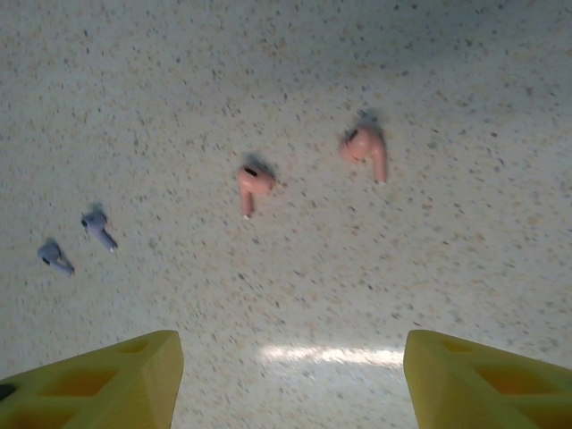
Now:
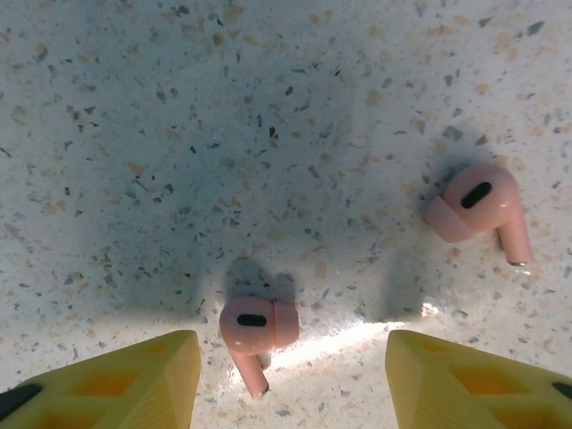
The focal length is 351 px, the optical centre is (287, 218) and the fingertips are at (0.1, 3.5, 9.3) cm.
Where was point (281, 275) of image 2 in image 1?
[273, 164]
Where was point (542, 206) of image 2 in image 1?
[400, 160]
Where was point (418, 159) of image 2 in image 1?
[344, 122]
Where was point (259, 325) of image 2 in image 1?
[254, 175]
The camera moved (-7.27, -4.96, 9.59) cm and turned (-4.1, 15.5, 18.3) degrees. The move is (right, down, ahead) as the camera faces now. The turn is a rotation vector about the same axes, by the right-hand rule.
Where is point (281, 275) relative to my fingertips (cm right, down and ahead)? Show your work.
Same point in image 1: (273, 164)
Lens distortion: small
With the camera's turn undone = (273, 164) rotated by (4.1, -15.5, -18.3) degrees = (153, 158)
Parallax in x = 153 - 281 = -128 px
Pixels from centre = 153 - 287 = -134 px
Depth = (focal length * move right - pixels from centre * move ahead) / parallax = (351 * (-7.27) - (-134) * 9.59) / (-128) = (-2551.77 - (-1285.06)) / (-128) = -1266.71 / (-128) = 9.9 cm
Right of the camera = (x - centre x) * depth / focal length = (281 - 287) * 9.9 / 351 = -0.2 cm
Down from the camera = (y - centre y) * depth / focal length = (275 - 218) * 9.9 / 351 = 1.6 cm
Offset = (right, down, depth) - fingertips = (-0.2, 1.6, 9.9) - (0.1, 3.5, 9.3) = (-0.3, -1.9, 0.6) cm
Between the fingers? maybe
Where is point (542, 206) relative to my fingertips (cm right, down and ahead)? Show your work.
Same point in image 1: (400, 160)
Lens distortion: small
With the camera's turn undone = (400, 160) rotated by (4.1, -15.5, -18.3) degrees = (277, 120)
Parallax in x = 277 - 542 = -265 px
Pixels from centre = 277 - 287 = -10 px
Depth = (focal length * move right - pixels from centre * move ahead) / parallax = (351 * (-7.27) - (-10) * 9.59) / (-265) = (-2551.77 - (-95.9)) / (-265) = -2455.87 / (-265) = 9.3 cm
Right of the camera = (x - centre x) * depth / focal length = (542 - 287) * 9.3 / 351 = 6.8 cm
Down from the camera = (y - centre y) * depth / focal length = (206 - 218) * 9.3 / 351 = -0.3 cm
Offset = (right, down, depth) - fingertips = (6.8, -0.3, 9.3) - (0.1, 3.5, 9.3) = (6.7, -3.8, 0.0) cm
Between the fingers? no
